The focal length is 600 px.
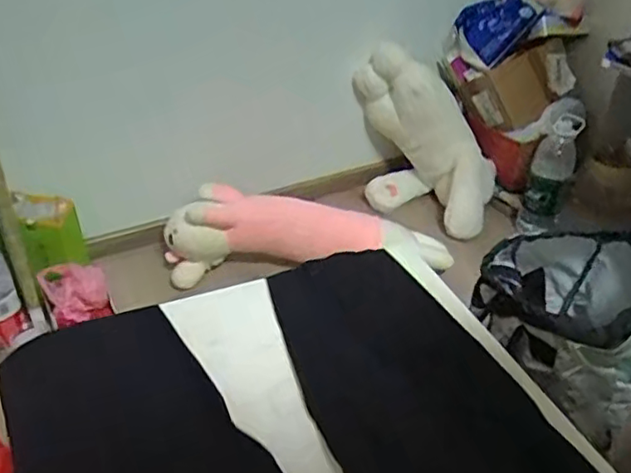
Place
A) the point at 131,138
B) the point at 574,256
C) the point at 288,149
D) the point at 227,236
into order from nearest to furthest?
the point at 574,256 < the point at 131,138 < the point at 227,236 < the point at 288,149

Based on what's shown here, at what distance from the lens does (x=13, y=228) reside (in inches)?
46.62

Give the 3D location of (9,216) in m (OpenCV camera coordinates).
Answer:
(-0.607, -0.039, 1.162)

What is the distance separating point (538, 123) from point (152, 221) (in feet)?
3.57

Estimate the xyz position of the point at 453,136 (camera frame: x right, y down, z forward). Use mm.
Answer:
(385, -280, 1681)

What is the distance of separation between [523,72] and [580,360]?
1083 millimetres

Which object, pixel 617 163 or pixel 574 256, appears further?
pixel 617 163

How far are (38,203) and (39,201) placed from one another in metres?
0.01

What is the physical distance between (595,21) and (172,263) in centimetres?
130.2

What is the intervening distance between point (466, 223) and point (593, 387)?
82.2 centimetres

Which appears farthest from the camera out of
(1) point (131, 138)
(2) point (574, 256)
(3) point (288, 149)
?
(3) point (288, 149)

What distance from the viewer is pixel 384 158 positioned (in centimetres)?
183.9

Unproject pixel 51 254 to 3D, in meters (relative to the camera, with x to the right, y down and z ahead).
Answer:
(-0.578, 0.039, 1.284)

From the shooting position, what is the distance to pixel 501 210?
66.91 inches

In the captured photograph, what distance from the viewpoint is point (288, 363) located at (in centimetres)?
66.7

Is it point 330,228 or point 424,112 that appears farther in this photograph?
point 424,112

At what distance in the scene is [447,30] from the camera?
5.529 ft

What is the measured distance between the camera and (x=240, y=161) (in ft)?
4.87

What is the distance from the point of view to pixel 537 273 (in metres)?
1.04

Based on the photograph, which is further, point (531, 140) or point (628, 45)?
point (531, 140)

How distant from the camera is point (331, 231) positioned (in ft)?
4.90

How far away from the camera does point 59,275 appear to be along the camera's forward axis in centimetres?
125.5

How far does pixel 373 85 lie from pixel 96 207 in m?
0.82
